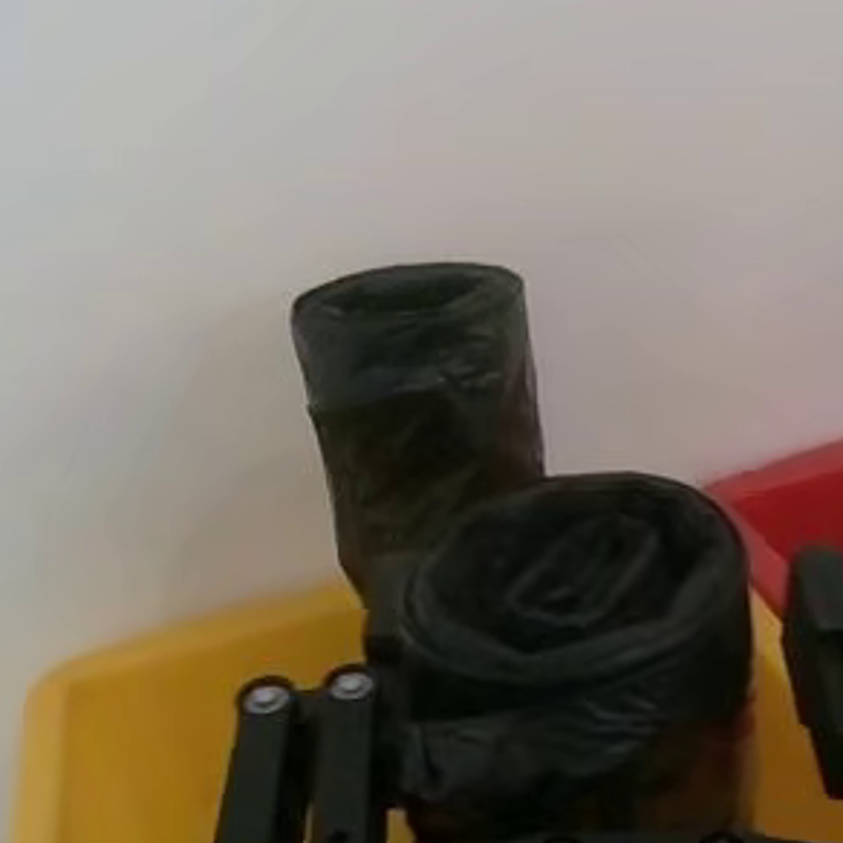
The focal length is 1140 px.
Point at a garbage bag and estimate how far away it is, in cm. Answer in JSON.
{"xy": [417, 356], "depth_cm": 22.1}
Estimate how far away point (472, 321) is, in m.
0.23
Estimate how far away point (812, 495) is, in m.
0.34
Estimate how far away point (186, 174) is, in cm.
24.9
